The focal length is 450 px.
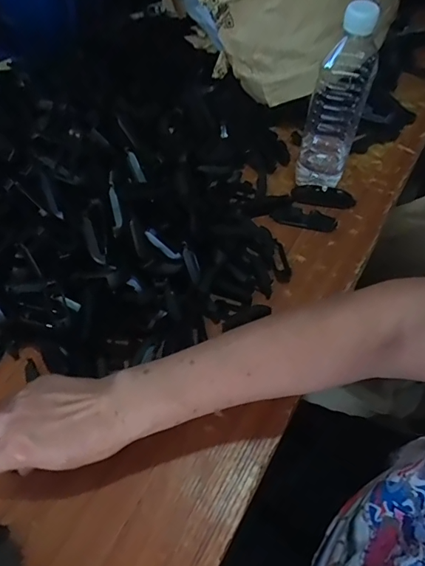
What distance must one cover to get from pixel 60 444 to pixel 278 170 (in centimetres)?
45.4

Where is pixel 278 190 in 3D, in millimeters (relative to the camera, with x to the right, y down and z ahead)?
(88, -122, 608)

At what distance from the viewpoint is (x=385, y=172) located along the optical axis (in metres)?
0.642

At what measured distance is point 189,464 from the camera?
406mm

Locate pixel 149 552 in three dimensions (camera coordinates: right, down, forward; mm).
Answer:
(-53, 228, 368)

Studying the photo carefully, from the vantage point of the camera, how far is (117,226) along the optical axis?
46.5 cm

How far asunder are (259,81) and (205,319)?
36.1 cm

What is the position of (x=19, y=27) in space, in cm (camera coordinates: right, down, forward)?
(-27.8, -36.7, 67.8)

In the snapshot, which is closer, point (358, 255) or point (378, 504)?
point (378, 504)

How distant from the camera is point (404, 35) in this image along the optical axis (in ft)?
2.650

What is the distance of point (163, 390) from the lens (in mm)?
350

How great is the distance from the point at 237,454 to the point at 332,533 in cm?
14.2

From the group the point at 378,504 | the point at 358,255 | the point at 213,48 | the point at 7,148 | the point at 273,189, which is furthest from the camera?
the point at 213,48

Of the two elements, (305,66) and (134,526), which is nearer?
(134,526)

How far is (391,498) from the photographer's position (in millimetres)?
339

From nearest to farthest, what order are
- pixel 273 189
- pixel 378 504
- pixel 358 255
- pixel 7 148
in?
pixel 378 504, pixel 7 148, pixel 358 255, pixel 273 189

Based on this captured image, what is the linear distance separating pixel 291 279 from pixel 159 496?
0.278 m

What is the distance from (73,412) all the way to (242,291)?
0.235m

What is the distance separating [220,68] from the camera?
62.2 cm

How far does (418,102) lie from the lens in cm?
74.2

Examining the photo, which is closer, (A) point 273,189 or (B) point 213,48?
(A) point 273,189

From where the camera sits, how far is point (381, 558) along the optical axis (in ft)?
1.099

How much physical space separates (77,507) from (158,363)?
15.6cm
